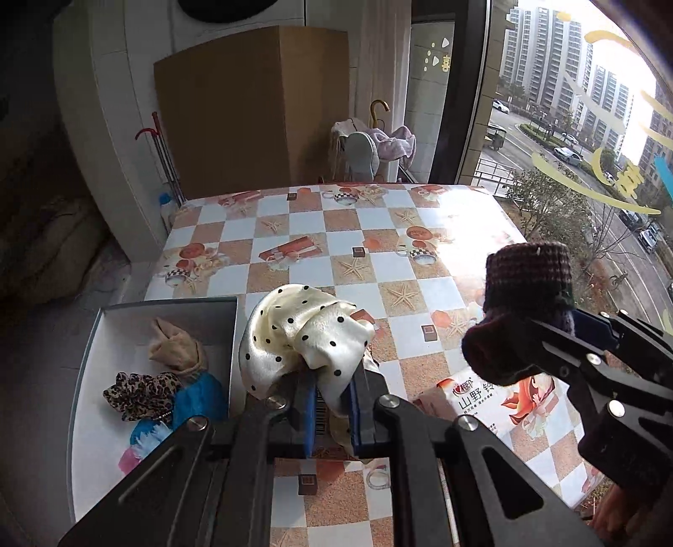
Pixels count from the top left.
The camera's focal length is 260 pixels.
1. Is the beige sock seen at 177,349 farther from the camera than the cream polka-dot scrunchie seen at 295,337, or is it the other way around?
The beige sock
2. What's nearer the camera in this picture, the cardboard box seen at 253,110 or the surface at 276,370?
The surface at 276,370
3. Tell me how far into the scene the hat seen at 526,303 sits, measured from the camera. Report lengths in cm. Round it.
10 cm
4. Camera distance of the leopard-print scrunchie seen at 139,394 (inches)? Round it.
9 in
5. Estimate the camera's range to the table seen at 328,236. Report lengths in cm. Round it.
45 cm
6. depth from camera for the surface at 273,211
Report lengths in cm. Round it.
50 cm
